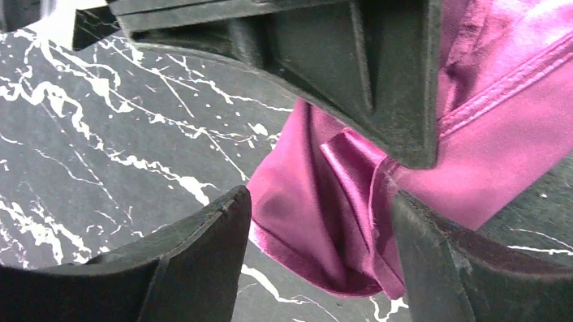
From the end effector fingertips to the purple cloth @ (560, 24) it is 0.108 m.
